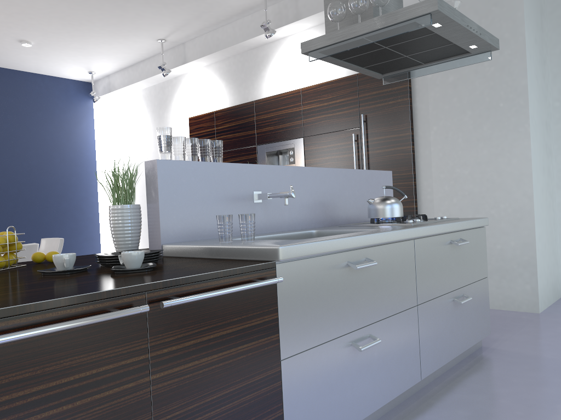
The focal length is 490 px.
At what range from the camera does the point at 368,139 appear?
531 cm

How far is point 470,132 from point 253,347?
3.74 meters

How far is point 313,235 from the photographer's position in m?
2.89

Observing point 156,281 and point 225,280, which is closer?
point 156,281

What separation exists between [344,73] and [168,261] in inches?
164

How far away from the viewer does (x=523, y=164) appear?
434 cm

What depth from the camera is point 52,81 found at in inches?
324

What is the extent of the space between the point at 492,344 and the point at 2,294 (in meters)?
3.20

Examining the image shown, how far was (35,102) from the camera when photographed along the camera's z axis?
26.3ft

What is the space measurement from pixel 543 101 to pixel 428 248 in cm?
290

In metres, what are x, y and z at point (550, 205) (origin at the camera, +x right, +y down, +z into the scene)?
(2.64, -0.05, 4.74)

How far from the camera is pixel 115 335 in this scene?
1.28m

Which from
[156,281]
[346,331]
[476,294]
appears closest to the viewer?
[156,281]

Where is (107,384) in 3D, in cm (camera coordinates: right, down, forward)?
(-45, 45, 126)

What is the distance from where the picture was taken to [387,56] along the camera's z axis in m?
3.30

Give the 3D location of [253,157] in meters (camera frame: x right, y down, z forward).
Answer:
(-0.36, -0.70, 6.48)

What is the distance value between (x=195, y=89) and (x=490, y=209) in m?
4.65

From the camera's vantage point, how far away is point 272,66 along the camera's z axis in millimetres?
6286

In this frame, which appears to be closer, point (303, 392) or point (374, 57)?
point (303, 392)

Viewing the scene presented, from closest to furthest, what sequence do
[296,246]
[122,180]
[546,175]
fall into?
[296,246]
[122,180]
[546,175]

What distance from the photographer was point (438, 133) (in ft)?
15.9

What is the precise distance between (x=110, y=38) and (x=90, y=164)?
2.76 metres

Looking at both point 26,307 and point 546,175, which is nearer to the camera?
point 26,307
